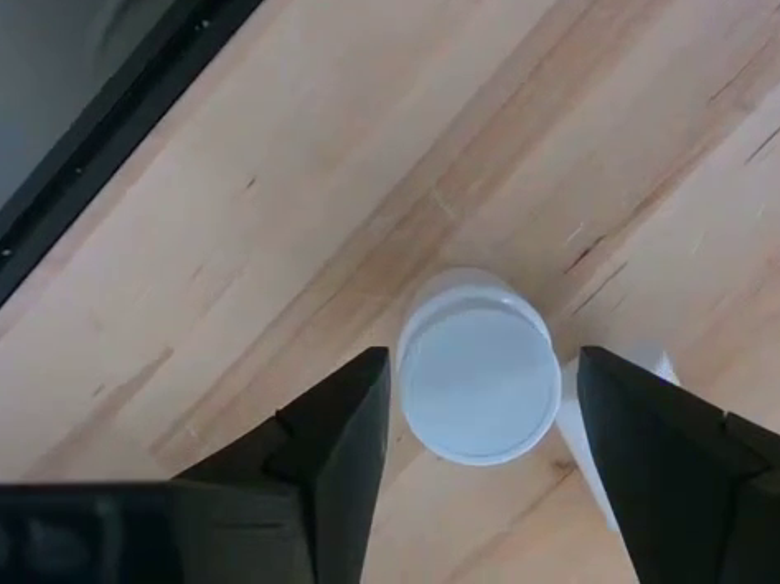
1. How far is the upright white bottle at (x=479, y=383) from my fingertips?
0.6 cm
